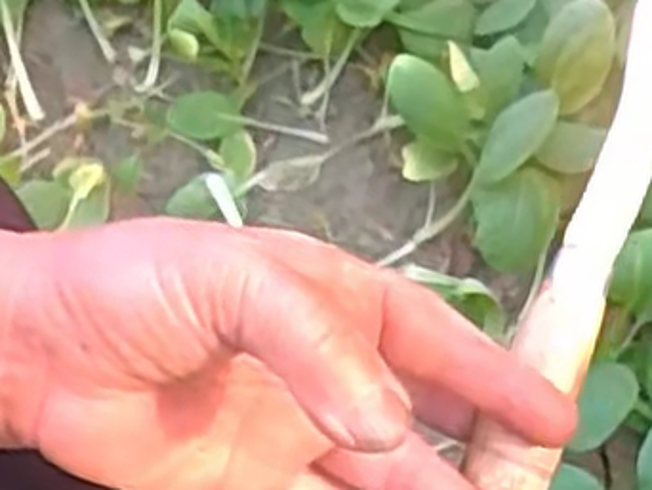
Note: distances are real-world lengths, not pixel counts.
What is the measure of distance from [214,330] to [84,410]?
0.045 meters

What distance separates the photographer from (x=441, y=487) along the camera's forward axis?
0.344 m

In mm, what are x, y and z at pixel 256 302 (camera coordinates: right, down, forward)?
(-16, 13, 289)

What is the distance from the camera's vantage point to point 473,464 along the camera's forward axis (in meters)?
0.357

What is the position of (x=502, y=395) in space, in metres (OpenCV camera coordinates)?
(0.047, 0.040, 0.344)

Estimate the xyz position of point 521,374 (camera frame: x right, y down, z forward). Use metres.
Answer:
(0.053, 0.035, 0.346)

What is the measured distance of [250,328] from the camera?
0.960 feet

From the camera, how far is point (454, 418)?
36.8cm

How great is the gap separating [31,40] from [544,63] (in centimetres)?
43.5

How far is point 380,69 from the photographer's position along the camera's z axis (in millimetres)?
1011

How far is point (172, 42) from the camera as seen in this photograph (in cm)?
94.4

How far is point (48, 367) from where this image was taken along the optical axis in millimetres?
312

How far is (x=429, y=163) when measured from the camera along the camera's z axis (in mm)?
927

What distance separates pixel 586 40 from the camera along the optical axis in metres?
0.811
